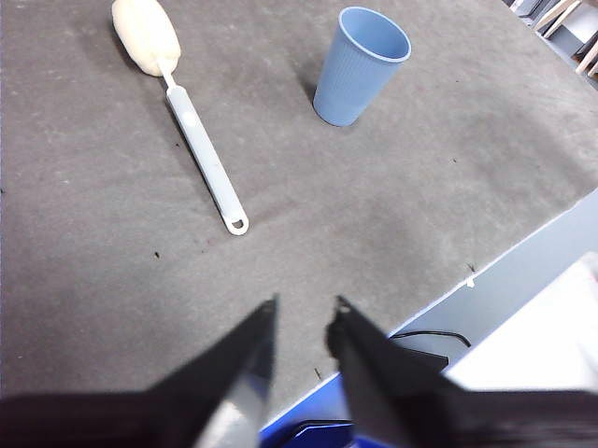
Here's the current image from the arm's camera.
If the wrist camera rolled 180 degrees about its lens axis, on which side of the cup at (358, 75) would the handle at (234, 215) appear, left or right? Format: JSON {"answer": "right"}
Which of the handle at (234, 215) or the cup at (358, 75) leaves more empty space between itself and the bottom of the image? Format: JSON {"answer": "the cup"}
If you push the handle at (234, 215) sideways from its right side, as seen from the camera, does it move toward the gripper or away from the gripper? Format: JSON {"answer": "away from the gripper"}
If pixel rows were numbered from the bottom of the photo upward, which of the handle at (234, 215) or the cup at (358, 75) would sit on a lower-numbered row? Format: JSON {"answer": "the handle"}
